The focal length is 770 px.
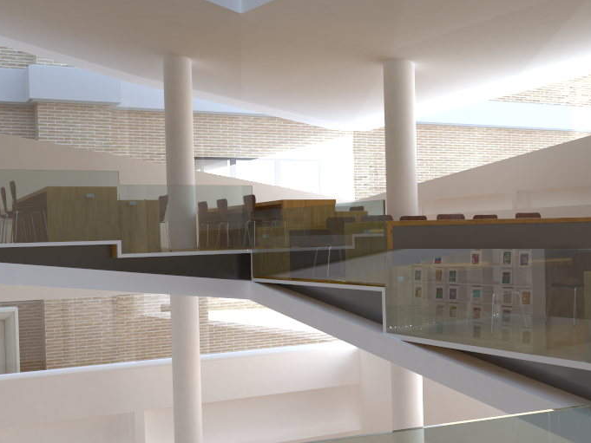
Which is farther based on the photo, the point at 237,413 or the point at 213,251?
the point at 237,413

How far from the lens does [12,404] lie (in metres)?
12.1

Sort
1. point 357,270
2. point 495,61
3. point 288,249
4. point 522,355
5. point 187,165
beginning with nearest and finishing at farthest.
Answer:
point 522,355, point 357,270, point 288,249, point 495,61, point 187,165

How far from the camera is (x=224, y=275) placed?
9335mm

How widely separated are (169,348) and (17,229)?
19.7 ft

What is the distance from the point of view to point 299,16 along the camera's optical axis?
30.0ft

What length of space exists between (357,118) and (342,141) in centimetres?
84

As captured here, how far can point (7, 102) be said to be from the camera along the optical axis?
12469 millimetres

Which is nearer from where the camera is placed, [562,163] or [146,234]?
[146,234]

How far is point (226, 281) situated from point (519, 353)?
13.8 ft

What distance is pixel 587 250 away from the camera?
204 inches

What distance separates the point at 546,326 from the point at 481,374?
2.45 feet

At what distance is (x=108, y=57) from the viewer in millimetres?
12545

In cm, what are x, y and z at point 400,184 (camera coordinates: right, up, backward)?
(143, 51, -1055)

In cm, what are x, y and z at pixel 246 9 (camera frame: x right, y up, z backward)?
(-57, 249, -914)

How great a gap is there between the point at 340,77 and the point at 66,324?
239 inches

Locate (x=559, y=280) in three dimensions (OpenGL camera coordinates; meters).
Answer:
(1.83, -0.41, -5.36)

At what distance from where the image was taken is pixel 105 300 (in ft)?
42.9

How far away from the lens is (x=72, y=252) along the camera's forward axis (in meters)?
8.53

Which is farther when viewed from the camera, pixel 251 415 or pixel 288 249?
pixel 251 415

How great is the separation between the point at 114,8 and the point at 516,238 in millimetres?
5823

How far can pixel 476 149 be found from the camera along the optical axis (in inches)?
475

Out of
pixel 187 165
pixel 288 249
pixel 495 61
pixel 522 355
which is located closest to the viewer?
pixel 522 355
